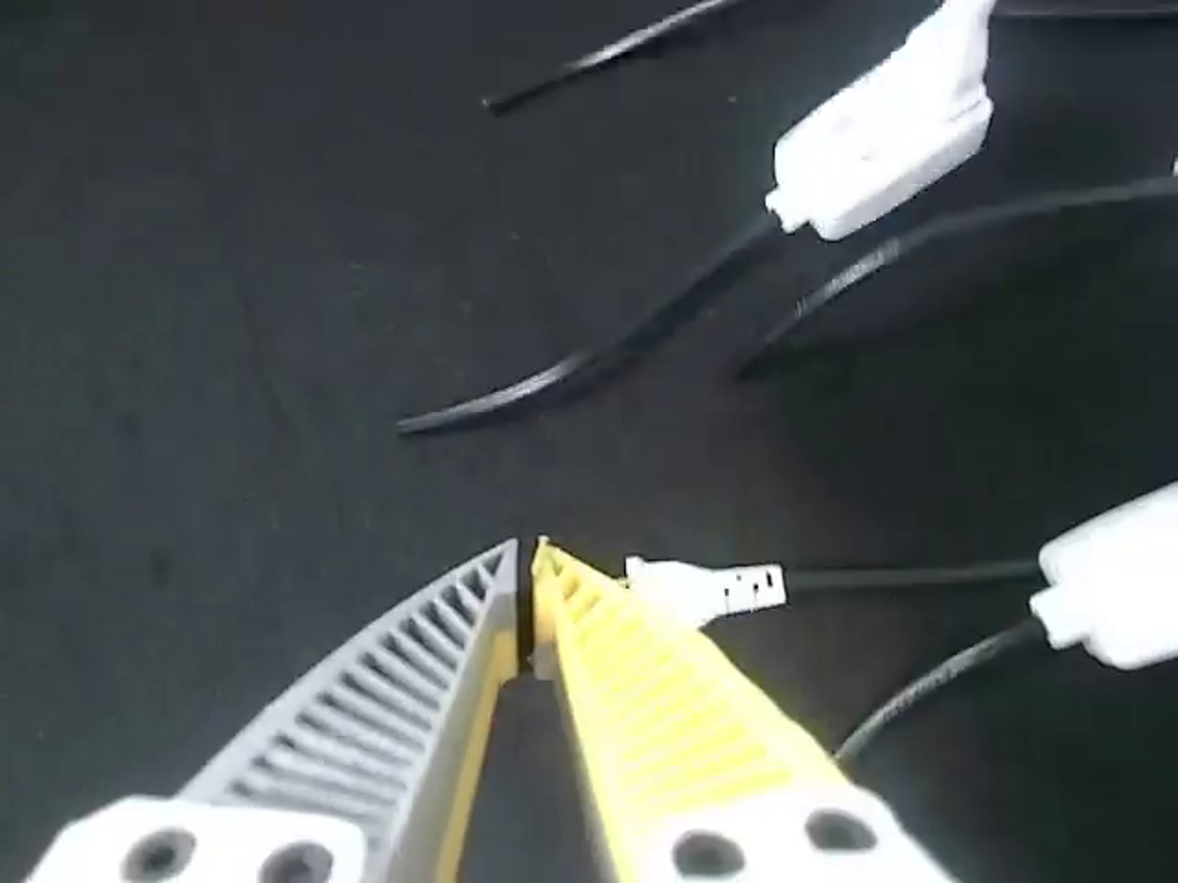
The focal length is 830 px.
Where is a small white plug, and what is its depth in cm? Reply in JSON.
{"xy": [910, 120], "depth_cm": 21.1}
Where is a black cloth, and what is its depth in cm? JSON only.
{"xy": [280, 243], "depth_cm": 27.9}
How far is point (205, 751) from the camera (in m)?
0.247
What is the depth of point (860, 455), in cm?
21.6
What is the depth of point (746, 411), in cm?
22.6
